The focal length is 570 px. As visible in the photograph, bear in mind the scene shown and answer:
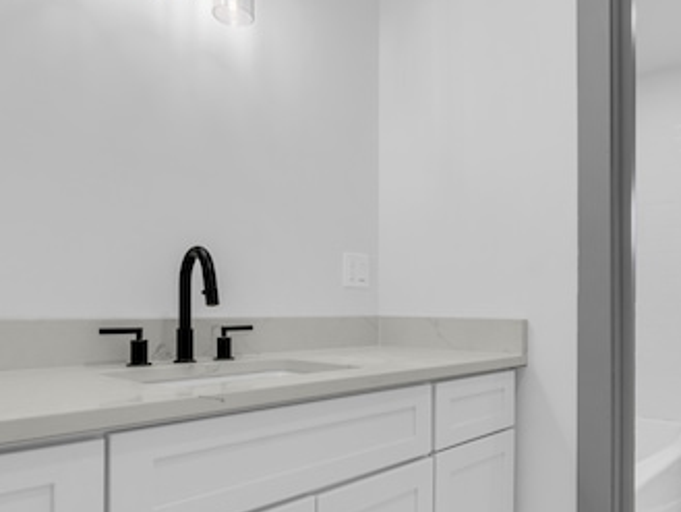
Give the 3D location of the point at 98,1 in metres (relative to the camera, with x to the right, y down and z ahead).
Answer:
(-0.52, -0.56, 1.44)

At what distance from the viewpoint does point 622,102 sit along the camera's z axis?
1.37m

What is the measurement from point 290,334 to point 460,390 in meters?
0.60

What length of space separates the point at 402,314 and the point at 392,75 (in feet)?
2.64

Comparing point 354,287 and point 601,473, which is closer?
point 601,473

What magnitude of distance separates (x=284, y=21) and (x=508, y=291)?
103 cm

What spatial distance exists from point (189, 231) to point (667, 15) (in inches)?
103

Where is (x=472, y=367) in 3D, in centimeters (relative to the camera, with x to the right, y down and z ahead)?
(32, 27, 129)

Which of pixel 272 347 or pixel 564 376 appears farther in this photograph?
pixel 272 347

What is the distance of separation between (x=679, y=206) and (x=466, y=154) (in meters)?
2.09

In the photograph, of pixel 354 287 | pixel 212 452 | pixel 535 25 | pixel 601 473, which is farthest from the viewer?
pixel 354 287

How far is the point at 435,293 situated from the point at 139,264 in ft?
2.71

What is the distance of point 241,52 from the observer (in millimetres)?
1679

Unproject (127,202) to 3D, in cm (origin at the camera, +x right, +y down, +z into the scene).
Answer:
(-48, -12, 144)

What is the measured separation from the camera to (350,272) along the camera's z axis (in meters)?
1.86

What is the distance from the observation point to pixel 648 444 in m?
2.72

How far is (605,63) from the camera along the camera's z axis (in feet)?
4.48

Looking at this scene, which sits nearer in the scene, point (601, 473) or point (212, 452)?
point (212, 452)

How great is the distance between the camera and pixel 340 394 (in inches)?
40.6

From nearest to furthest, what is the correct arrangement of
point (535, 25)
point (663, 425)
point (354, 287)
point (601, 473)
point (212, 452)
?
point (212, 452)
point (601, 473)
point (535, 25)
point (354, 287)
point (663, 425)

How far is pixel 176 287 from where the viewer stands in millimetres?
1497

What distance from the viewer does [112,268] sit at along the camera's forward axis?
1403 millimetres

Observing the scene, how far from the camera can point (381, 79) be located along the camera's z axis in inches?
78.9
